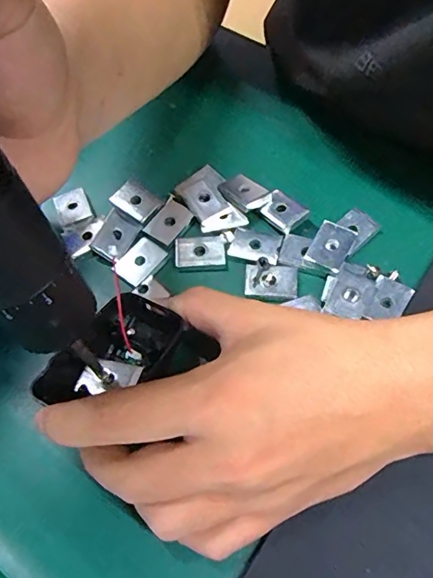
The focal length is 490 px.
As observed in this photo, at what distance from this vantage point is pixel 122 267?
0.898ft

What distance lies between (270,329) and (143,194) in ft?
0.46

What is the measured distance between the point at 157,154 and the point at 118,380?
156 millimetres

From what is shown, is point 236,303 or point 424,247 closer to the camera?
point 236,303

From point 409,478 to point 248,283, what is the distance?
12.1cm

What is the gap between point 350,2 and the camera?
0.760 ft

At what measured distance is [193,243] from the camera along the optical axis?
0.28m

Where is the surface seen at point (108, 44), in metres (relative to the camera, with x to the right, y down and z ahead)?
(-0.045, -0.101, 0.205)

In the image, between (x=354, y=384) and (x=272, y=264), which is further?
(x=272, y=264)

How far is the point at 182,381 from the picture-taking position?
0.589 ft

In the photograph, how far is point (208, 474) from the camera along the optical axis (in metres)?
0.18

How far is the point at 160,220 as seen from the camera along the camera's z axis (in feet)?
0.95

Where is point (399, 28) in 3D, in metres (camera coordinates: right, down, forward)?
(0.081, -0.116, 0.223)

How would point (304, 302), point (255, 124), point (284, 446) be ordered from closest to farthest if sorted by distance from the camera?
1. point (284, 446)
2. point (304, 302)
3. point (255, 124)

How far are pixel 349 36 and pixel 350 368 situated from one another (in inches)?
6.51

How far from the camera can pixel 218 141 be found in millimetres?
321

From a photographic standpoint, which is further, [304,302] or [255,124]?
[255,124]

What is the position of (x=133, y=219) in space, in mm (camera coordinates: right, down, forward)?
(-48, -41, 285)

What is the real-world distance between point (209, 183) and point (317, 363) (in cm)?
14.8

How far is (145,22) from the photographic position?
23.3 cm

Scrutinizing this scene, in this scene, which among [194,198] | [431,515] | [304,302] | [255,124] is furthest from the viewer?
[255,124]

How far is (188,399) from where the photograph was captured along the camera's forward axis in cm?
17.4

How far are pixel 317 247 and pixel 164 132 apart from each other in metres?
0.13
